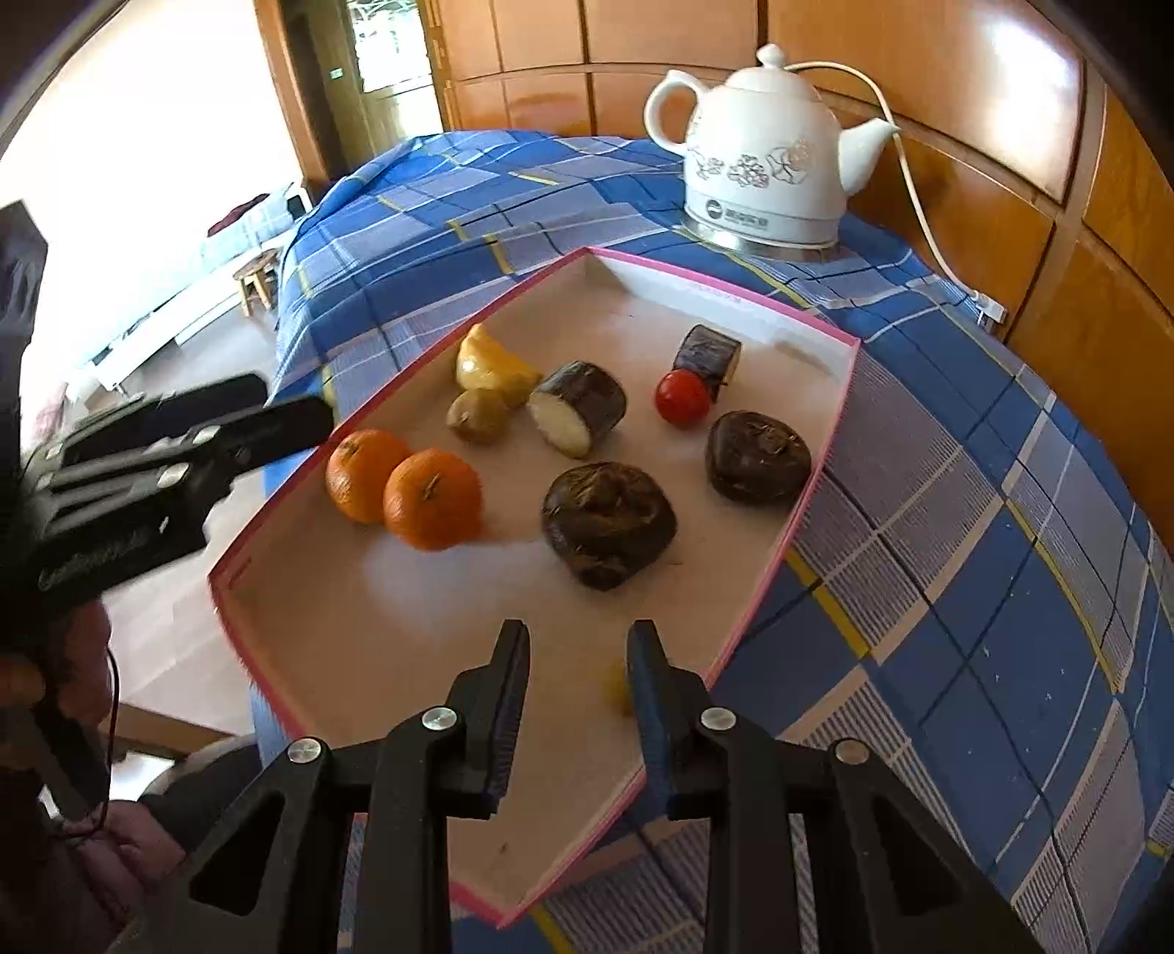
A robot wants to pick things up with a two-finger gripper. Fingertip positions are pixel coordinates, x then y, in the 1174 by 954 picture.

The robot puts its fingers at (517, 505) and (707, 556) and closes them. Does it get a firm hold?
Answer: Yes

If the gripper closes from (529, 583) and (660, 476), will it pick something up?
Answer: Yes

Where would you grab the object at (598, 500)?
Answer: [[519, 531], [699, 529]]

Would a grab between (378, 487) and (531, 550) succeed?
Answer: Yes

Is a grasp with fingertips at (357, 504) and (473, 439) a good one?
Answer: No

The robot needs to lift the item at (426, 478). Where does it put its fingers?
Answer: [[381, 559], [506, 482]]

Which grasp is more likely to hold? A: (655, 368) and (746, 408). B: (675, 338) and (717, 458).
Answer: A

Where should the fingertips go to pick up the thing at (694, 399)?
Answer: [[653, 374], [739, 415]]

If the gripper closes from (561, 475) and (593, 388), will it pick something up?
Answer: Yes

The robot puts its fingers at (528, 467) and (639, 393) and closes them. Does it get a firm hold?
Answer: Yes

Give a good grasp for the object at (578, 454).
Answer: [[510, 430], [649, 420]]

